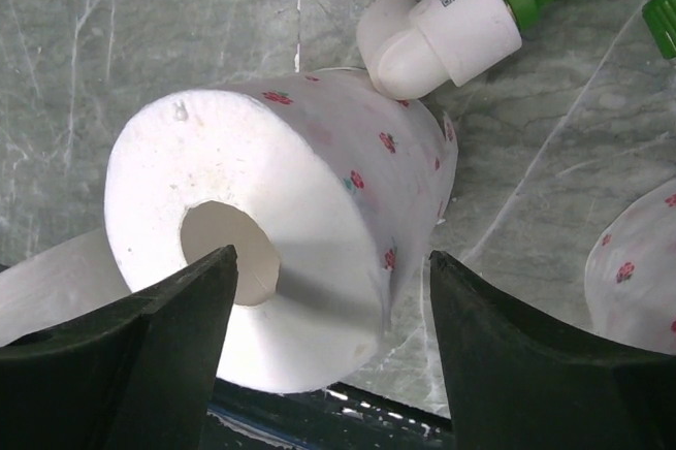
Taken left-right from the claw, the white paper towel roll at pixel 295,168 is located 0.01 m left.
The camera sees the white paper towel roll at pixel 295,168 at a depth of 0.13 m.
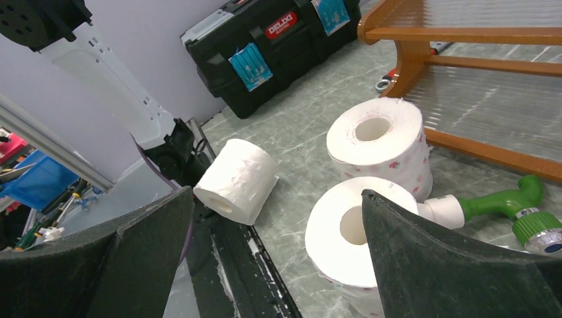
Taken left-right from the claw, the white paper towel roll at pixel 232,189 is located 0.07 m left.
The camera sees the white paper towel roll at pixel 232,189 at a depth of 0.43 m.
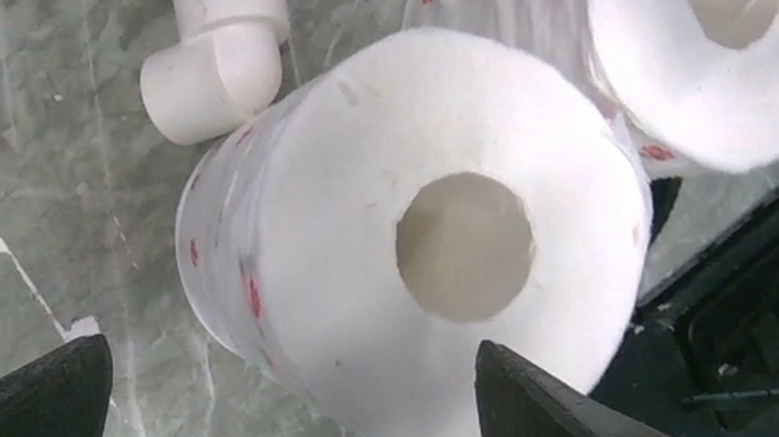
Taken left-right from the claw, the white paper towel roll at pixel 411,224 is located 0.03 m right.
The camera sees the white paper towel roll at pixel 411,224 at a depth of 0.18 m.
